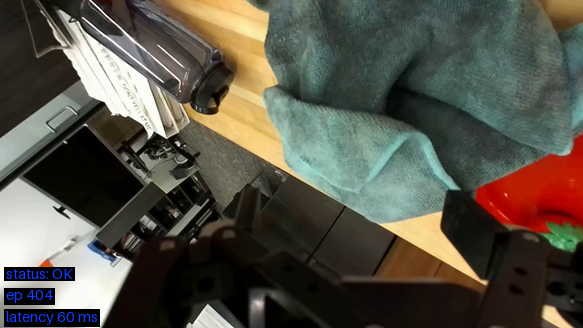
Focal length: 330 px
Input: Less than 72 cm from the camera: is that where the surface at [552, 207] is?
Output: Yes.
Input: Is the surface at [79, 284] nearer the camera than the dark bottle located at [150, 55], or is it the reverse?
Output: dark bottle located at [150, 55]
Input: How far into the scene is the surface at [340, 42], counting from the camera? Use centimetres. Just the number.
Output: 21.7
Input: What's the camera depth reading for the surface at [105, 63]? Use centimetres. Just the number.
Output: 67.3
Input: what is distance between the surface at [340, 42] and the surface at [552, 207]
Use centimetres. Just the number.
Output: 26.5
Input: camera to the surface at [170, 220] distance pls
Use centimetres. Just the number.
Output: 553.4
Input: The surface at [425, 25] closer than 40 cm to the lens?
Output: Yes.
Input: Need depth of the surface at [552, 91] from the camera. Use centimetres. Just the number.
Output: 18.9
